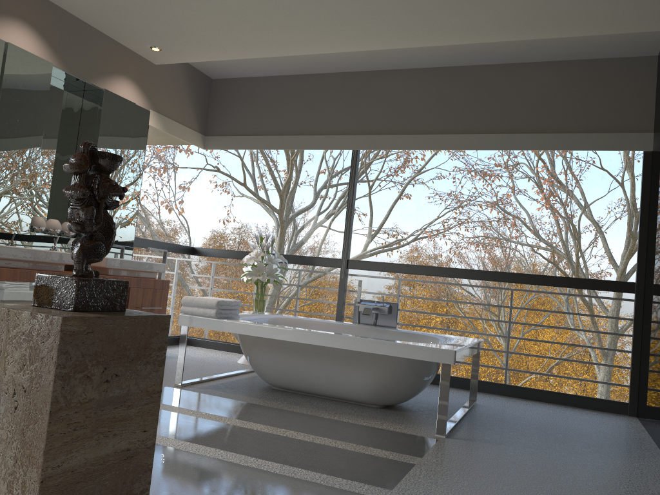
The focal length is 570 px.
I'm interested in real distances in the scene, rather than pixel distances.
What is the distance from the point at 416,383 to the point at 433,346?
50cm

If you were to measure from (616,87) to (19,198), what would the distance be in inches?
194

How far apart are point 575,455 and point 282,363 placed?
6.31ft

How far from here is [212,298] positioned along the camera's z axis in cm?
400

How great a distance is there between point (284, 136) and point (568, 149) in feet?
9.14

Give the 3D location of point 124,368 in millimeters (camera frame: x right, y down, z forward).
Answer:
(-446, 276, 1242)

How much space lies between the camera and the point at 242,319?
4.55 m

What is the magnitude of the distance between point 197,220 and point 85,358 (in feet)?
26.7

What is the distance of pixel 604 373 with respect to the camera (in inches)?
668

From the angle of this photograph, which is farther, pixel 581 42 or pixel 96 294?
pixel 581 42

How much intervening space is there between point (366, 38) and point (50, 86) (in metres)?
2.63

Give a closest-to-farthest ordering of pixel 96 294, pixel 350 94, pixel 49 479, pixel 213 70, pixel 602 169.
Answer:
pixel 49 479 → pixel 96 294 → pixel 350 94 → pixel 213 70 → pixel 602 169

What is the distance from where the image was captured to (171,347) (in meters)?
6.01

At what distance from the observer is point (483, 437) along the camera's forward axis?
11.2 feet

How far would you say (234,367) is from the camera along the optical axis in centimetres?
510

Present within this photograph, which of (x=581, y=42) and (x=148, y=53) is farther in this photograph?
(x=148, y=53)

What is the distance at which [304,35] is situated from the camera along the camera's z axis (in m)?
4.61

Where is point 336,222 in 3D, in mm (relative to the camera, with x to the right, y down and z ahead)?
(91, -257, 7683)

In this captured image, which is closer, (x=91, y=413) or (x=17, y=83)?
(x=91, y=413)

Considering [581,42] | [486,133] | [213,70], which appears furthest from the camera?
[213,70]

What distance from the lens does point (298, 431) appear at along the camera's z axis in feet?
10.2

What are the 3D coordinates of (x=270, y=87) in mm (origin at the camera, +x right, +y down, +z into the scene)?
(-646, -1665, 6188)

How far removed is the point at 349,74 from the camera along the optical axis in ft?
19.2
